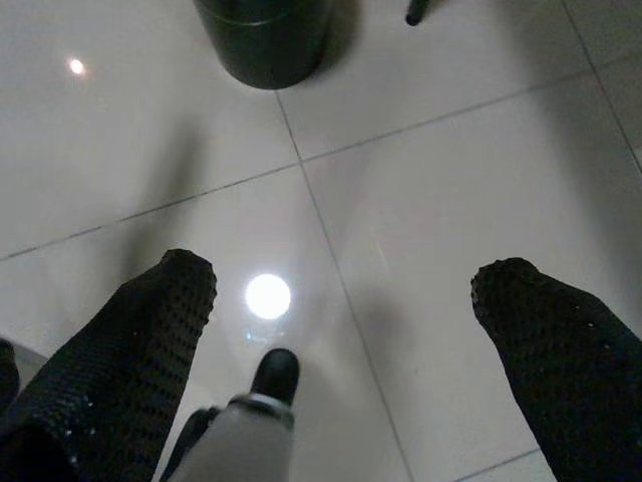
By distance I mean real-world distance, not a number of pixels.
The estimated distance from the spot at 572,416 to the spot at 398,226 is 58.3 cm.
The estimated depth of the spot at 200,173 from the camera is 65.3 cm.
Of the spot at 241,232 and the spot at 153,348, the one nearer the lens is the spot at 153,348.
distance from the spot at 241,232 to the spot at 439,224 is roughly 31.5 cm
Comparing the spot at 572,416 with the spot at 398,226, the nearer to the camera is the spot at 572,416.
